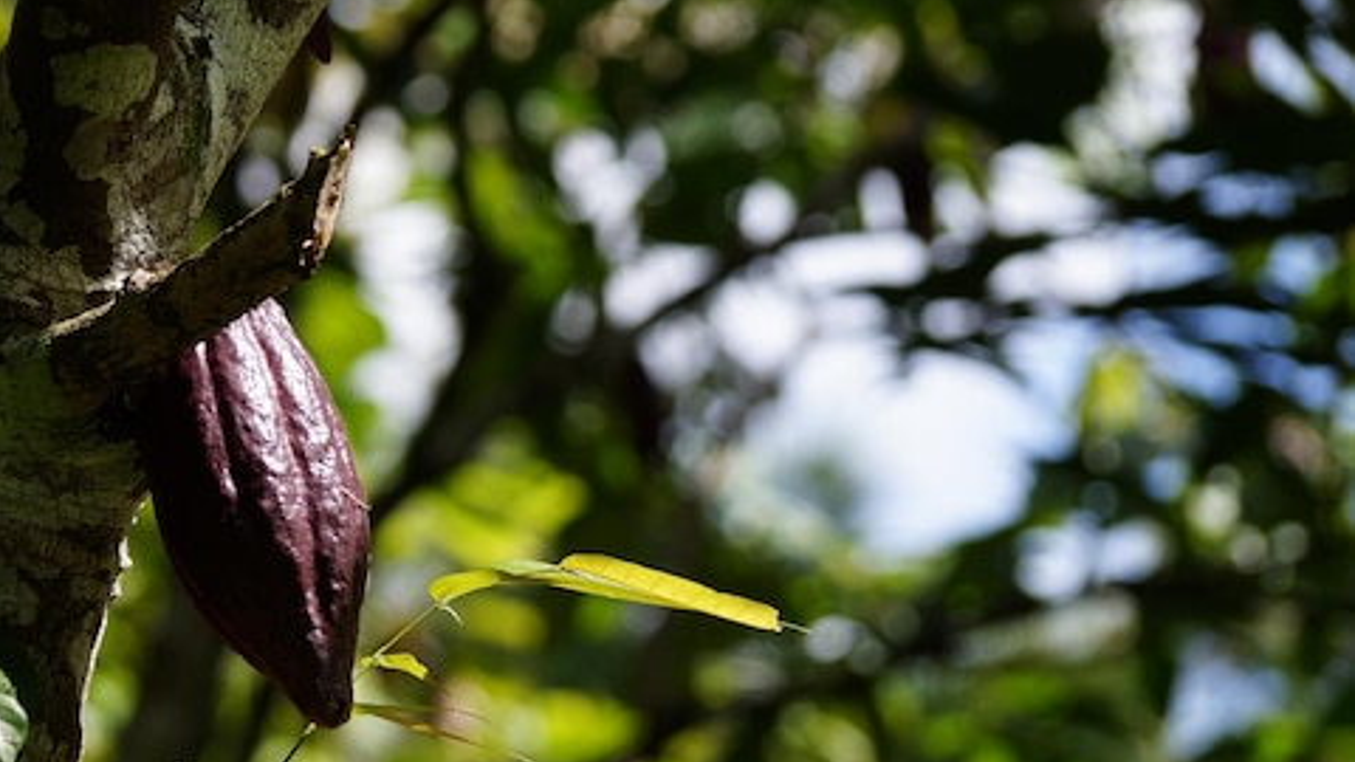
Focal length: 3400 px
**Question:** I need the width of the ripe cacao fruit. [centimetres] No need to be exact. Tell me briefly.
**Answer:** Looks like 9cm.

**Question:** In this picture, how far from the camera is the small twig seen at (207, 283) in centimetres? No need to be exact. Tell me briefly.
**Answer:** Somewhere near 130cm.

**Question:** Find the bigger object: the ripe cacao fruit or the small twig seen at (207, 283). Answer in a sentence.
**Answer:** The ripe cacao fruit is the bigger object.

